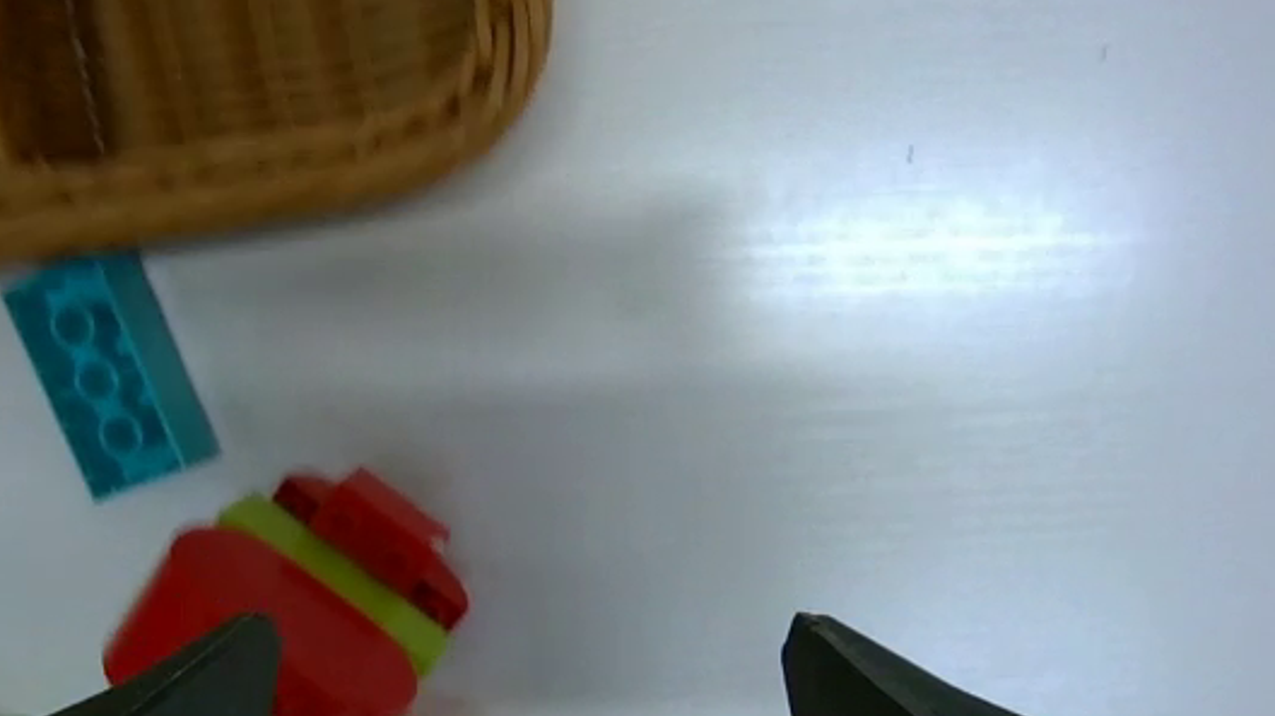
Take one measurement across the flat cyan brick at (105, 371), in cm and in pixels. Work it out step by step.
True size ≈ 3.8 cm
Edge pixels: (46, 397), (175, 342)
Apparent size = √((175 - 46)² + (397 - 342)²) = 140 px
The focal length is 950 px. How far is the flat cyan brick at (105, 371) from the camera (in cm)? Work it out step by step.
Distance = focal length · true size / apparent size = 950 · 3.8 / 140 = 25.8 cm
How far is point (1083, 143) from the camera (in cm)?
23.4
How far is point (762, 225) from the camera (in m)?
0.248
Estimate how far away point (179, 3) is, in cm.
24.5
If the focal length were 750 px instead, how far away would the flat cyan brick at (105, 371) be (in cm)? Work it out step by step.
Distance = focal length · true size / apparent size = 750 · 3.8 / 140 = 20.4 cm
